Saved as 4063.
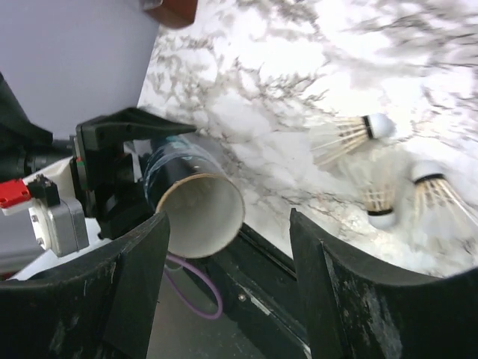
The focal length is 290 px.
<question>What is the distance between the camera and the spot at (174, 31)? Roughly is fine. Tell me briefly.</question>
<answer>Roughly 57 cm from the viewpoint.</answer>
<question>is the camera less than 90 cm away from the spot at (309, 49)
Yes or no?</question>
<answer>yes</answer>
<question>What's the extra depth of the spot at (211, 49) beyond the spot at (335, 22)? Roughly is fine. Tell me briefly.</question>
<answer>Roughly 14 cm.</answer>
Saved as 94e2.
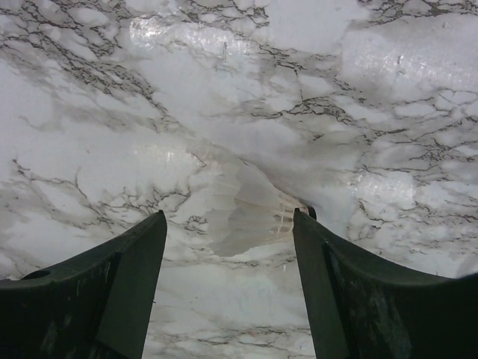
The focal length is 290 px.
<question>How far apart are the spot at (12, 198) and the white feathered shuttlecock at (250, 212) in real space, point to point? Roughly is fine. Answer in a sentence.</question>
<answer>The distance is about 21 cm.</answer>
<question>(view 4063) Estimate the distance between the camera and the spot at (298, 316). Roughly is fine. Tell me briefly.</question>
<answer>Roughly 39 cm from the viewpoint.</answer>
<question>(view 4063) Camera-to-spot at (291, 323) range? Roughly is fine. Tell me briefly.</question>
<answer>Roughly 39 cm.</answer>
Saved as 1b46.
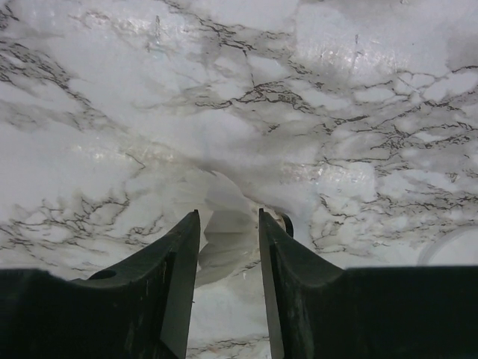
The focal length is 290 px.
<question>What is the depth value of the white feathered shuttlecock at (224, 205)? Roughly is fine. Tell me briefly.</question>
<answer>About 19 cm from the camera.</answer>
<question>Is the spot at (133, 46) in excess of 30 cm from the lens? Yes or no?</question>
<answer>no</answer>
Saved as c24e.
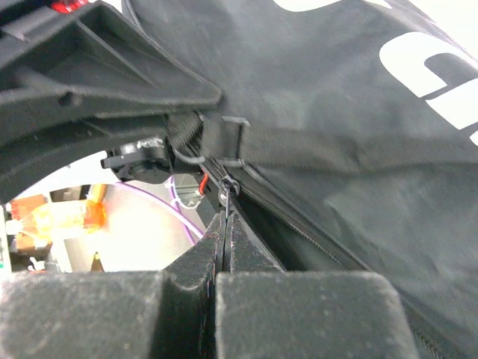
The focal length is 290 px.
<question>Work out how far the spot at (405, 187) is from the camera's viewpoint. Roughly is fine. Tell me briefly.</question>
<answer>Somewhere near 14 cm.</answer>
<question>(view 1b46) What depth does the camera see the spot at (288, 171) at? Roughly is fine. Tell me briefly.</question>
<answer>About 19 cm from the camera.</answer>
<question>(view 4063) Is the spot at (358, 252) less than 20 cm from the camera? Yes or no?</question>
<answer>yes</answer>
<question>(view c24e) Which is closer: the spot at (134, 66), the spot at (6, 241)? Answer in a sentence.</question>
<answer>The spot at (134, 66) is closer to the camera.</answer>
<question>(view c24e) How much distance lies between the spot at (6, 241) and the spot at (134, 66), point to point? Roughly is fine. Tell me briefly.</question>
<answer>Estimated: 216 cm.</answer>
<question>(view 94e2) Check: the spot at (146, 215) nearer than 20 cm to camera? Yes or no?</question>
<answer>no</answer>
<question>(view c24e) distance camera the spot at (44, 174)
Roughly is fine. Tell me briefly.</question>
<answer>15 cm.</answer>
